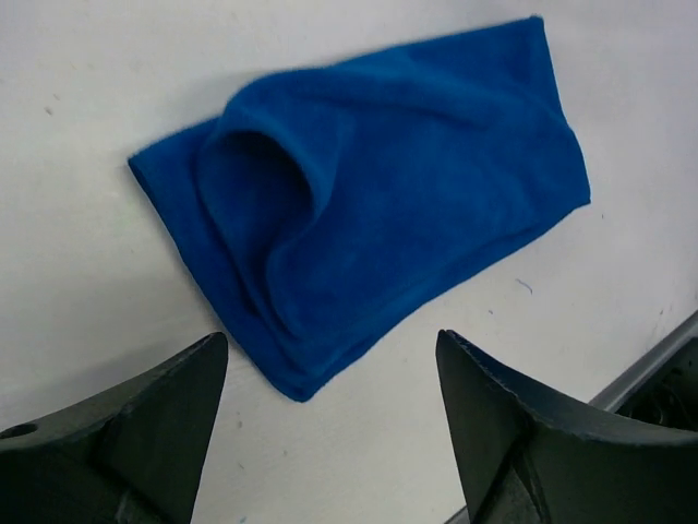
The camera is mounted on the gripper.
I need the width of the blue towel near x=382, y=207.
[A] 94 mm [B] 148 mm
B
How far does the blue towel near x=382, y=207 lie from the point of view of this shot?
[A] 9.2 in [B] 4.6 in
A
